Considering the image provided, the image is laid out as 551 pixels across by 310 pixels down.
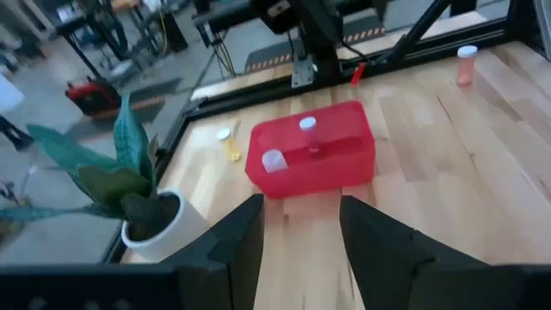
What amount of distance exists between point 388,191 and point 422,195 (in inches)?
1.59

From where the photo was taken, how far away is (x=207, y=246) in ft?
0.213

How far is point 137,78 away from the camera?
147.83 inches

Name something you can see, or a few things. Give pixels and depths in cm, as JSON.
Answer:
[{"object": "orange-tinted bottle", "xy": [465, 62], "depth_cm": 45.5}, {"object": "white cap", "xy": [224, 133], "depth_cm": 52.6}]

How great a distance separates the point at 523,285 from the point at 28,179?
3.601 meters

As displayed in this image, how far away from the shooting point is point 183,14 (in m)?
4.149

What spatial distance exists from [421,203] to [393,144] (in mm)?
115

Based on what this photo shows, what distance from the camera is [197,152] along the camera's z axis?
1.943 ft

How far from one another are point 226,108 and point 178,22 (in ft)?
13.574

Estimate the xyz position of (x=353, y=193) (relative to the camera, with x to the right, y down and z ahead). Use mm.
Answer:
(105, 50, 388)

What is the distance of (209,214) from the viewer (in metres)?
0.452

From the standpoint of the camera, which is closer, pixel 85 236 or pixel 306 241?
pixel 306 241

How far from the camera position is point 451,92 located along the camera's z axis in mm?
469

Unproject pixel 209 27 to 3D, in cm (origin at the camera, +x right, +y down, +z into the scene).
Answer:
(-22.5, -42.7, 91.4)

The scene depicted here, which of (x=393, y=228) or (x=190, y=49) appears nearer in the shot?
(x=393, y=228)

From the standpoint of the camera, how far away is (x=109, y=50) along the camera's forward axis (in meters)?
3.736

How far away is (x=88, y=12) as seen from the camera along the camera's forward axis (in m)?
3.329

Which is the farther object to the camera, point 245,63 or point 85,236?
point 245,63
